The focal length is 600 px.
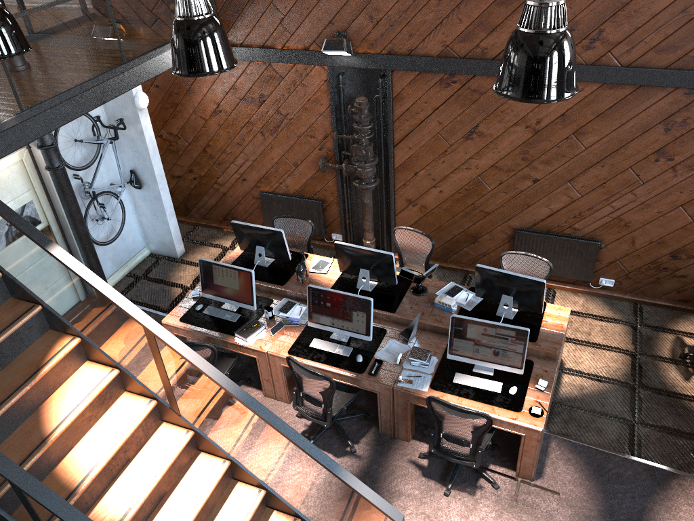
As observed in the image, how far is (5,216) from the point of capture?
12.1ft

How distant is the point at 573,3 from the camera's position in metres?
5.99

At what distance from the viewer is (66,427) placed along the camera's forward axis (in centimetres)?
385

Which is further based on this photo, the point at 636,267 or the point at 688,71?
the point at 636,267

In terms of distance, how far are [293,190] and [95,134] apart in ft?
8.89

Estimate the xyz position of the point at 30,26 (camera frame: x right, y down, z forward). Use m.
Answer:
(-2.73, -2.01, 5.18)

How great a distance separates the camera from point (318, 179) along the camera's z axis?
27.5 ft

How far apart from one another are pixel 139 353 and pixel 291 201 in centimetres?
491

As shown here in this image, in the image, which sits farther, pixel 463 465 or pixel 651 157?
pixel 651 157

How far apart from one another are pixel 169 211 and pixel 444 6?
15.3ft

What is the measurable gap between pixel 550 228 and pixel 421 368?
2.83 meters

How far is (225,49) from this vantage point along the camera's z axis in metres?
3.91

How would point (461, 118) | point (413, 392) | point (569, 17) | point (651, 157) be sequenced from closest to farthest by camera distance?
point (413, 392), point (569, 17), point (651, 157), point (461, 118)

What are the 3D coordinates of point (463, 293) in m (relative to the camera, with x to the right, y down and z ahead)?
(1.30, 0.37, 6.70)

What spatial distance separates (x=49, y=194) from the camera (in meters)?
7.46

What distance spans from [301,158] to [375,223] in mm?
1422

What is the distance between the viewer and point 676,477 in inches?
216

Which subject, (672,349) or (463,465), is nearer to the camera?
(463,465)

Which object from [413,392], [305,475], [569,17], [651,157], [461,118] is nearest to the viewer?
[305,475]

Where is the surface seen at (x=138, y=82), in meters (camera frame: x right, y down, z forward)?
(-2.30, -1.97, 6.64)

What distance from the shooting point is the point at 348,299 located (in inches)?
234

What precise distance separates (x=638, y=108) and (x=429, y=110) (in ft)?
7.42

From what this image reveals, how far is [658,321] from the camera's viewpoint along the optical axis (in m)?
7.21
